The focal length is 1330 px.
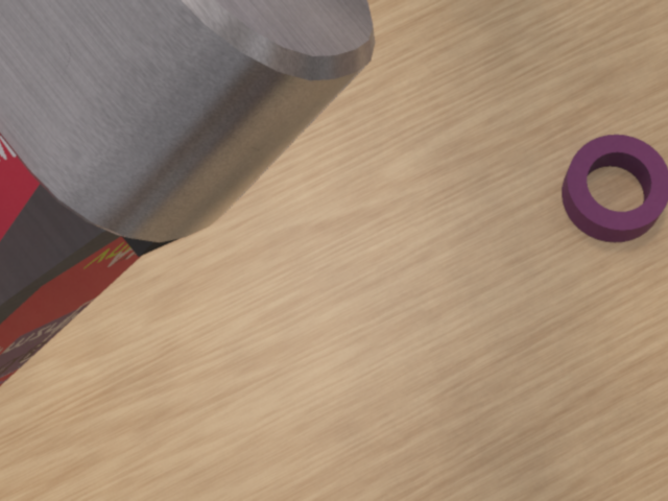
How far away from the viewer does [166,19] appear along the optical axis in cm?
22.1

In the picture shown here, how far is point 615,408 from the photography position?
64.8cm

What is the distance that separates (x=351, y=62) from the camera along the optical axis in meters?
0.24

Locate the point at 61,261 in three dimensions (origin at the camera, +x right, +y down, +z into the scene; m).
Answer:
(-0.056, 0.002, 0.272)

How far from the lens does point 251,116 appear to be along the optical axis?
0.764 ft

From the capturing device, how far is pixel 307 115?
246mm

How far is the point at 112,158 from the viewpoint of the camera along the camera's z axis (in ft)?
0.78

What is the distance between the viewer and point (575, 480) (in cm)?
63.7

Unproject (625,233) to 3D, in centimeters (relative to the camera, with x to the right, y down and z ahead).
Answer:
(14.5, -0.9, 66.3)

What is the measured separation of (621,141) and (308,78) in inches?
18.45

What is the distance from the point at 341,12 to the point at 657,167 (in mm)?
450

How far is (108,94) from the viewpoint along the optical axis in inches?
9.11

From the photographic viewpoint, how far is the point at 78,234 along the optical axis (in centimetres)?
26.5

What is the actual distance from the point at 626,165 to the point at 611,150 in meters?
0.02

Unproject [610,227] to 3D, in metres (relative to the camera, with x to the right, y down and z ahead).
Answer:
(0.136, -0.012, 0.659)

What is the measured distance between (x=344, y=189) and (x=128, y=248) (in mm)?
322
